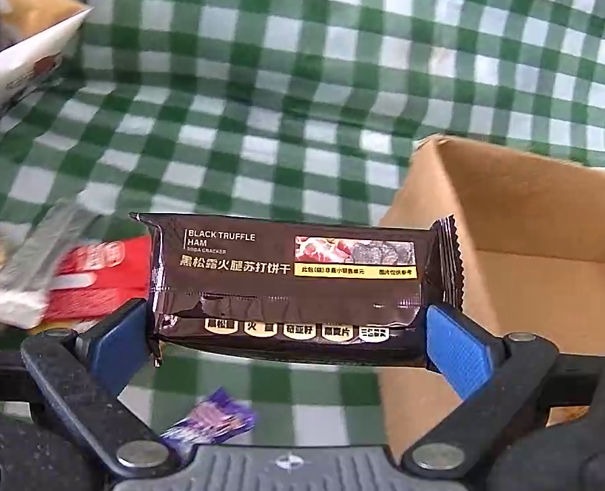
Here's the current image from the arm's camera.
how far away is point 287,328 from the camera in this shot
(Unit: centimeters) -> The camera is 13.3 centimeters from point 287,328.
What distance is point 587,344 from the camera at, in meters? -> 0.366 meters or so.
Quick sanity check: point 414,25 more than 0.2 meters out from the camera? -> Yes
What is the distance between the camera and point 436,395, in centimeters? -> The camera is 25.4 centimeters from point 436,395.
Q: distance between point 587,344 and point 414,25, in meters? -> Just about 0.357 meters.
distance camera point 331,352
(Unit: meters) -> 0.132 meters, roughly.
